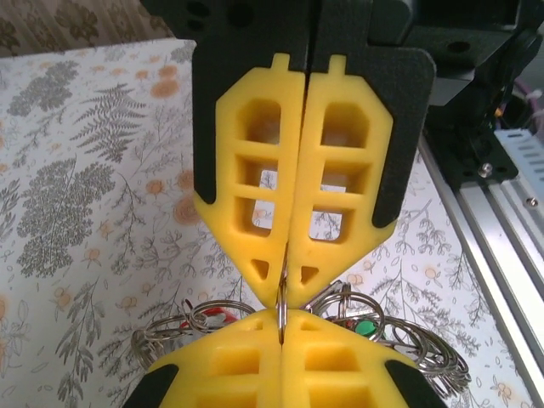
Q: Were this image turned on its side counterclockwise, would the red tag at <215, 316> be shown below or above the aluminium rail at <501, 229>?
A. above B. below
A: B
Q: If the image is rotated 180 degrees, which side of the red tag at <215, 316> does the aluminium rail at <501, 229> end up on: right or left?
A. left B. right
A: A
